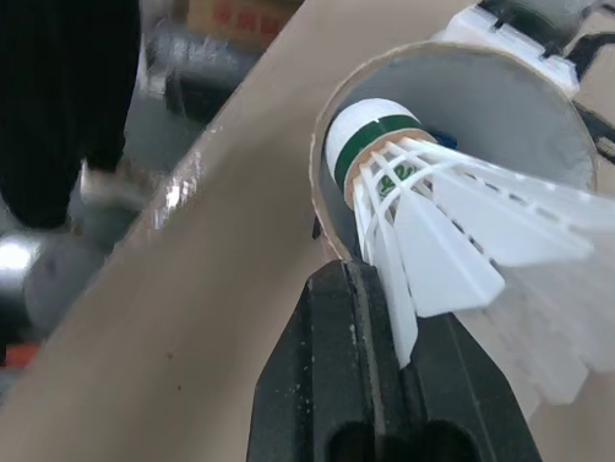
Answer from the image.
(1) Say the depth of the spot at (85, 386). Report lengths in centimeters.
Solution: The depth is 20.4 cm.
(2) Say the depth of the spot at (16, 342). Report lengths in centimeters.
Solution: The depth is 34.4 cm.
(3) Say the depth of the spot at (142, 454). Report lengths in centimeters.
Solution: The depth is 18.9 cm.
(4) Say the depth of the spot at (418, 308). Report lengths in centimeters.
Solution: The depth is 7.1 cm.
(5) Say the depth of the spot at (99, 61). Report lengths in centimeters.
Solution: The depth is 86.9 cm.
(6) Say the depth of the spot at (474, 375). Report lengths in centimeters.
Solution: The depth is 6.2 cm.
